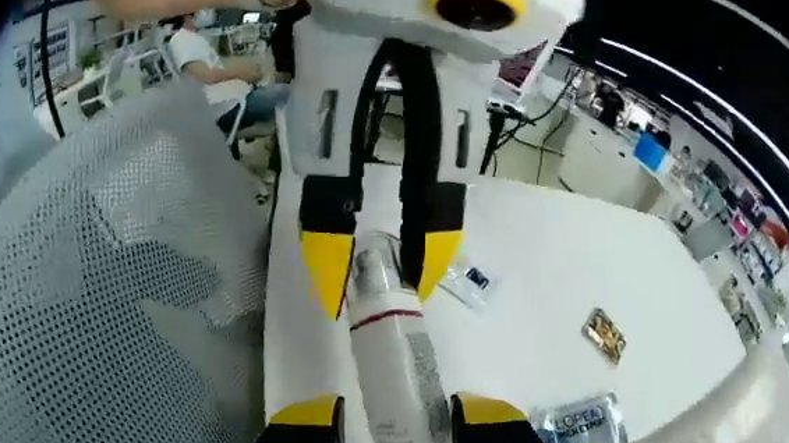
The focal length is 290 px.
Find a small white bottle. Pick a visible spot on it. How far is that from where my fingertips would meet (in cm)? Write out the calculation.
Where the fingertips would meet: at (424, 385), depth: about 12.8 cm
Small white bottle: at (404, 399), depth: about 10.0 cm
Forward = object depth - fingertip depth = 10.0 - 12.8 = -2.8 cm
Right of the fingertips: about -0.9 cm
Down from the fingertips: about -0.6 cm
Distance = sqrt(forward^2 + right^2 + down^2) = sqrt((-2.8)^2 + (-0.9)^2 + (-0.6)^2) = 3.0 cm
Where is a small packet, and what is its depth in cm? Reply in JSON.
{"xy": [469, 283], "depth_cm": 27.8}
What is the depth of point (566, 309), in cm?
28.7
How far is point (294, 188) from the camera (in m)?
0.326
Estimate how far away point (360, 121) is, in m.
0.102
